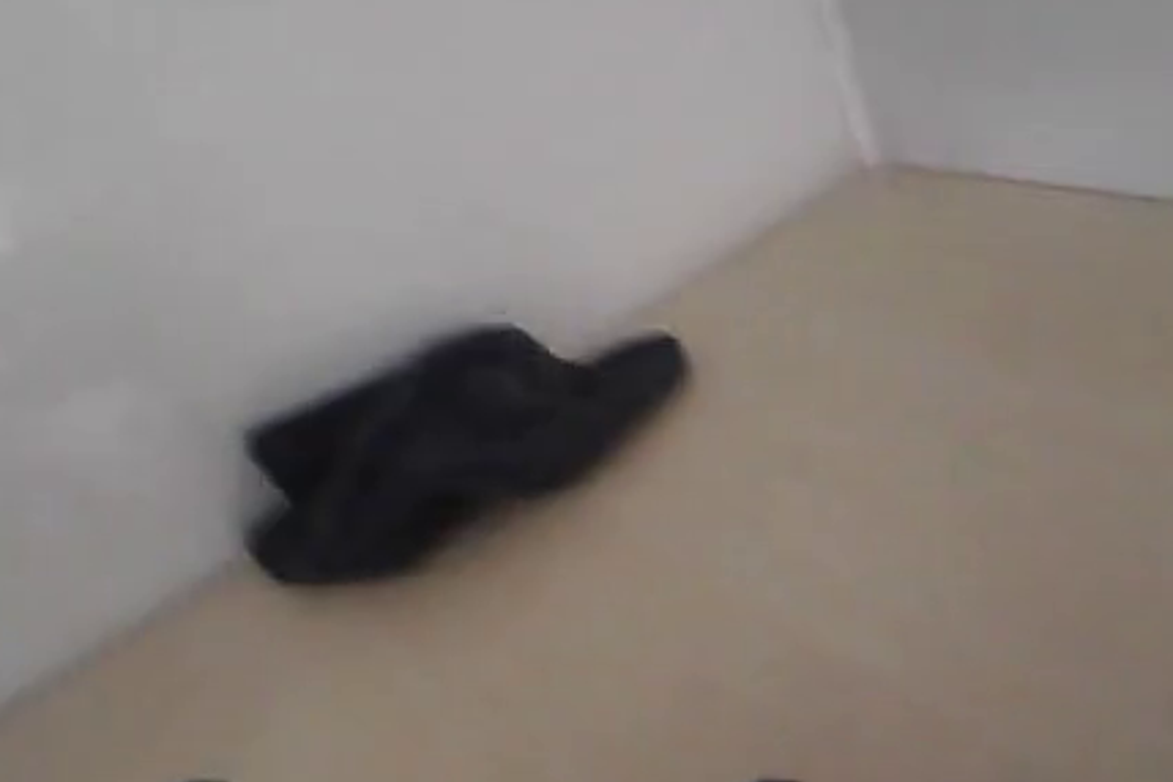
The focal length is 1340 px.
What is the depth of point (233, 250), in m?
0.583
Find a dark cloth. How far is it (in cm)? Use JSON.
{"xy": [452, 438], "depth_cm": 57.9}
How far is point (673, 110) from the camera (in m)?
0.655
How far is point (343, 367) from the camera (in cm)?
63.1
